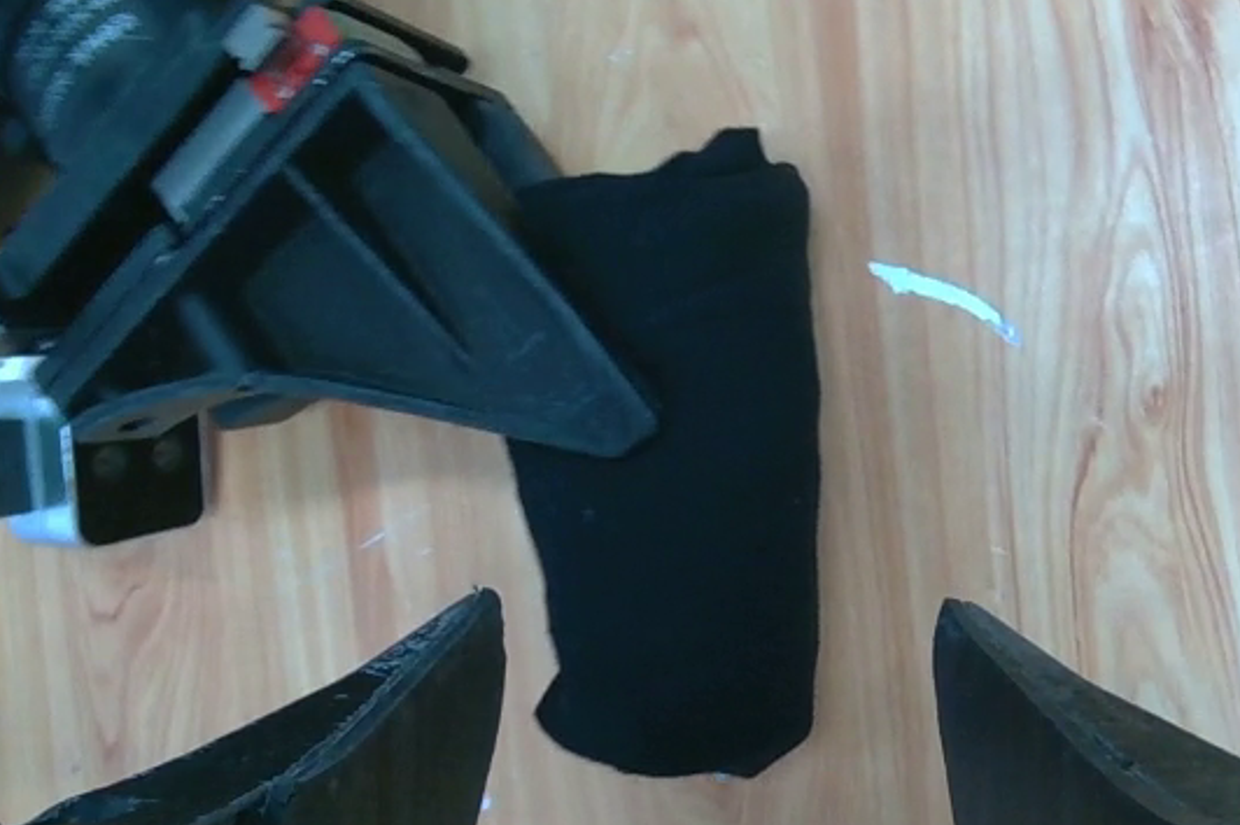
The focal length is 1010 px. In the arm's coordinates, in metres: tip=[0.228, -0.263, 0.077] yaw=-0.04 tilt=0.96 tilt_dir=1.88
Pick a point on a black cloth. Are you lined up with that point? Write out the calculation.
Black cloth: pixel (672, 527)
Spot straight below the gripper: (862, 583)
Error right in the picture ≈ -0.028 m
Error up in the picture ≈ 0.012 m
Picture right, in the arm's axes = (cos(yaw), sin(yaw)) = (cos(-0.04), sin(-0.04)) = (0.999, -0.040)
Picture up, in the arm's axes = (-sin(yaw), cos(yaw)) = (0.040, 0.999)
Move = error right · picture right + error up · picture up = -0.028 · (0.999, -0.040) + 0.012 · (0.040, 0.999) = (-0.027, 0.013) m
Goal = tip + move = (0.228, -0.263) + (-0.027, 0.013) = (0.201, -0.250) m
Length of the move = √((-0.027)² + 0.013²) = 0.030 m
Lined up (within 0.02 m)? 0.030 ≥ 0.02, so no
